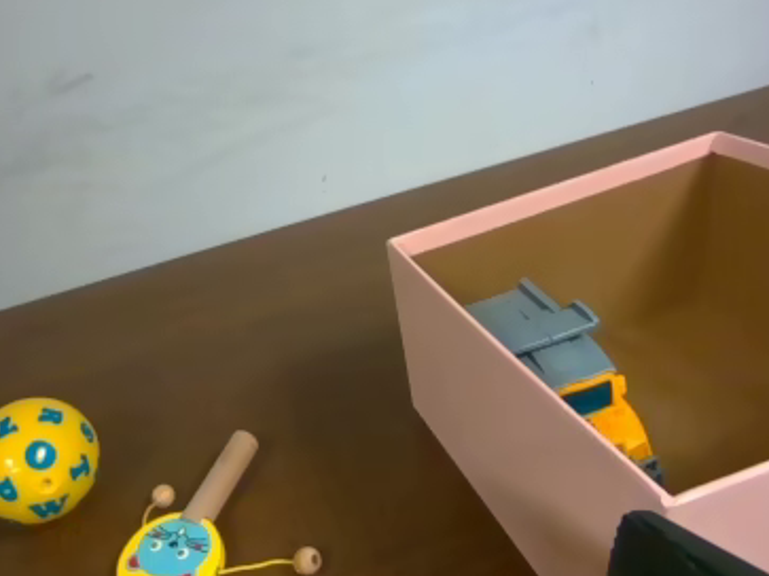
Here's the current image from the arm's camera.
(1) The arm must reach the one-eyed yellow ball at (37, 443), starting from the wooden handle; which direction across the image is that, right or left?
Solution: left
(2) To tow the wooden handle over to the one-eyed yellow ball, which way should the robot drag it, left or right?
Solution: left
